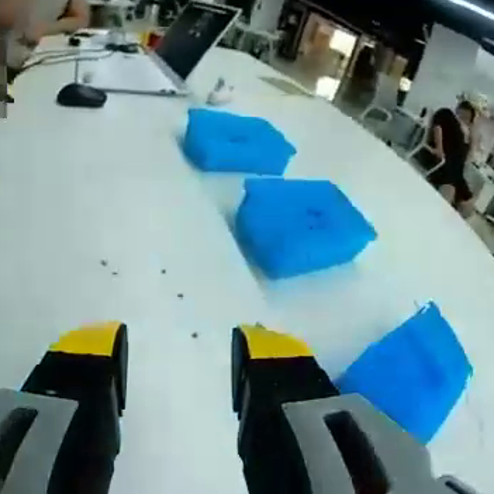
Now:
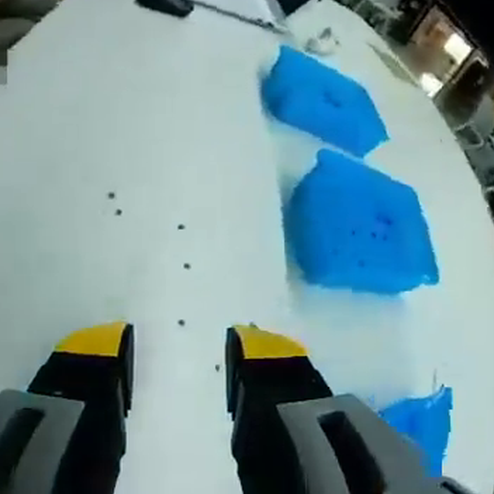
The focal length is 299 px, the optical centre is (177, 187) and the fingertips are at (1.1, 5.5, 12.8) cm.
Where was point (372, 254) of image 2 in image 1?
[315, 241]
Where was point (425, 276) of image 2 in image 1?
[365, 238]
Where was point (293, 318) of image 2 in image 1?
[273, 307]
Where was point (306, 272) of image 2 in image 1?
[267, 271]
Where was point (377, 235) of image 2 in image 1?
[314, 226]
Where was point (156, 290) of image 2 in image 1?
[162, 319]
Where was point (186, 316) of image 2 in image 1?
[196, 329]
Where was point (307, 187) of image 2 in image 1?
[245, 211]
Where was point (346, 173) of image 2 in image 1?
[272, 190]
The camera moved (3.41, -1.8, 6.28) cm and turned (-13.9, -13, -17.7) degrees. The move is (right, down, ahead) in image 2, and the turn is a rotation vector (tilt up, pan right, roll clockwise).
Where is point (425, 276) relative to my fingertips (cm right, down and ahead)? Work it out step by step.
Match in image 1: (365, 238)
Lens distortion: too large to triangulate
Estimated depth ≈ 21.1 cm
Right of the camera ≈ 24.8 cm
Down from the camera ≈ 8.9 cm
Offset = (right, down, depth) - fingertips = (24.8, 8.9, 21.1) - (1.1, 5.5, 12.8) = (23.7, 3.4, 8.3) cm
Between the fingers? no
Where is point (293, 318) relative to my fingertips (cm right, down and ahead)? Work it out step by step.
Match in image 1: (273, 307)
Lens distortion: noticeable, but triangulation still works here
Without the rotation = (273, 307) rotated by (13.9, 13, 17.7) degrees = (311, 270)
Disparity in y = 270 - 318 = -48 px
Pixels from centre = 270 - 187 = 83 px
Depth = (focal length * move down - pixels from centre * move ahead) / disparity = (299 * (-1.8) - 83 * 6.28) / (-48) = (-538.2 - 521.24) / (-48) = -1059.44 / (-48) = 22.1 cm
Right of the camera ≈ 9.8 cm
Down from the camera ≈ 11.0 cm
Offset = (right, down, depth) - fingertips = (9.8, 11.0, 22.1) - (1.1, 5.5, 12.8) = (8.7, 5.5, 9.3) cm
Between the fingers? no
